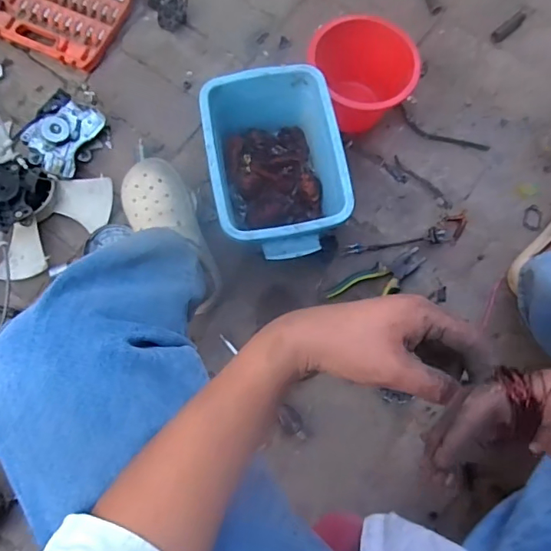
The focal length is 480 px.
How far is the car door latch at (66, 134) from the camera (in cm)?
83.6
